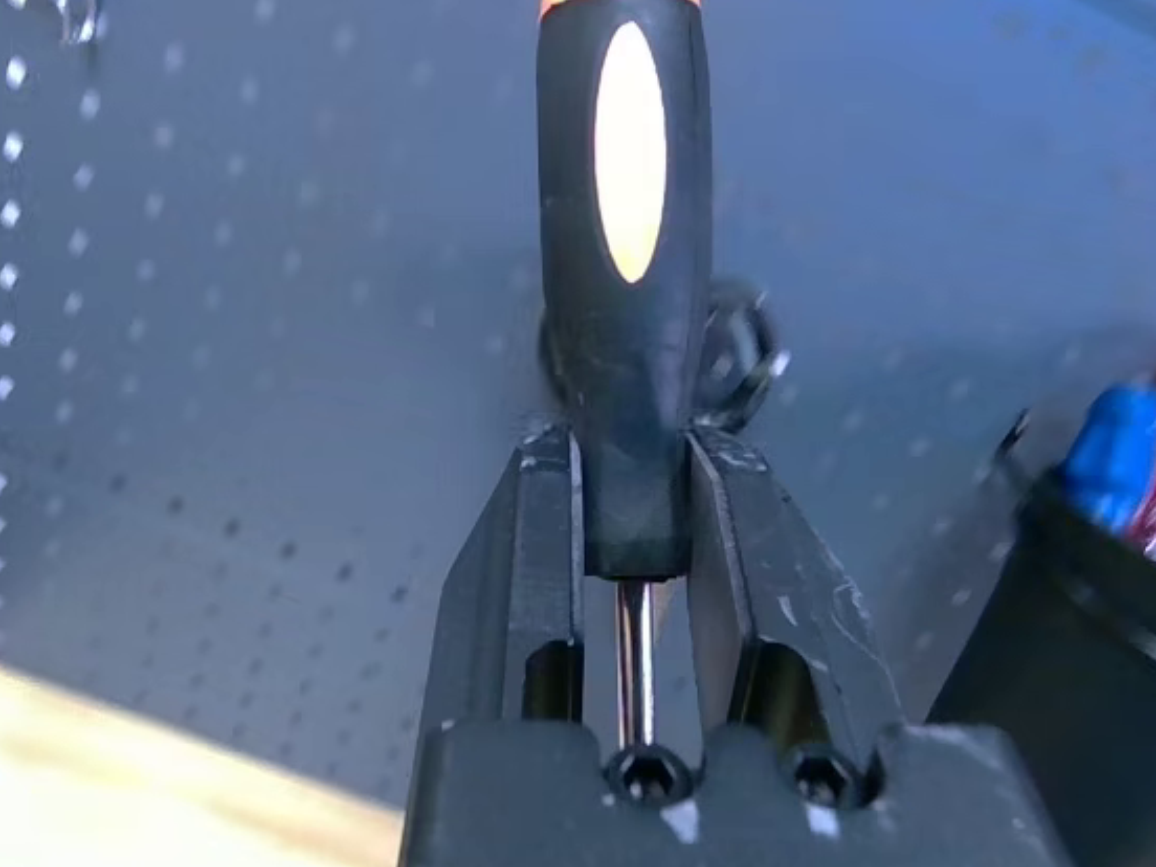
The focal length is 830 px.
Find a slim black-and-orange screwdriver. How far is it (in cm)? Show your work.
Pixel: (620, 223)
Endpoints: (549, 340), (700, 337)
Size in the image = √((700 - 549)² + (340 - 337)²) = 151 px
Actual size ≈ 2.2 cm
Depth = focal length × actual size / size in the image = 830 × 2.2 / 151 = 12.1 cm
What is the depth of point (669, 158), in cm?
11.2
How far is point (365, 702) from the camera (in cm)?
37.1
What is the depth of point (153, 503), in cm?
33.2
